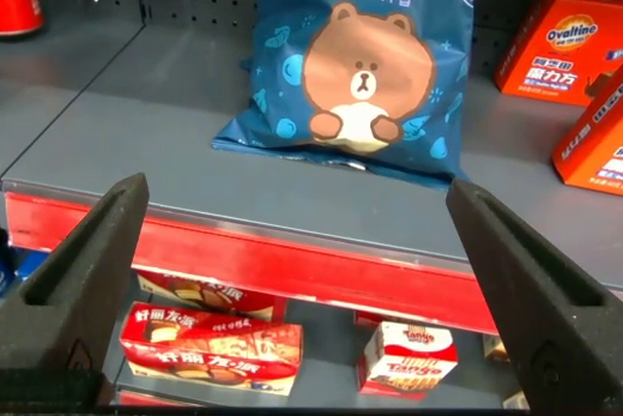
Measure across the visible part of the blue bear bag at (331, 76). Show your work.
Actual size ≈ 14.9 cm
Edge pixels: (251, 71), (465, 86)
Size in the image = √((465 − 251)² + (86 − 71)²) = 215 px
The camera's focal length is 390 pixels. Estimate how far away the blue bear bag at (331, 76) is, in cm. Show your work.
Depth = focal length × actual size / size in the image = 390 × 14.9 / 215 = 27.0 cm
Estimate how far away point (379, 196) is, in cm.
29.1
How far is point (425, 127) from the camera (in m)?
0.261
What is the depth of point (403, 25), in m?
0.243
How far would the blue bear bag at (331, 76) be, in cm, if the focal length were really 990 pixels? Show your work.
Depth = focal length × actual size / size in the image = 990 × 14.9 / 215 = 68.6 cm
